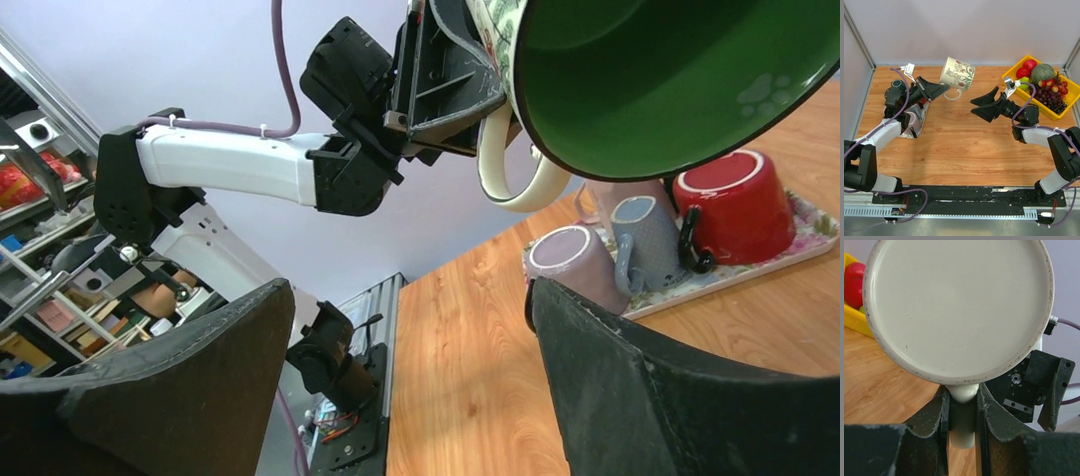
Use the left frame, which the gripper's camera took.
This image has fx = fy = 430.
Is the floral tray near [713, 282] left or right of the gripper, and by how much? Report lengths in inches. Answer: From here, 11.4 inches to the right.
How far does the hand need to go straight ahead to be even with the floral tray near [713, 282]? Report lengths in inches. Answer: Around 5.6 inches forward.
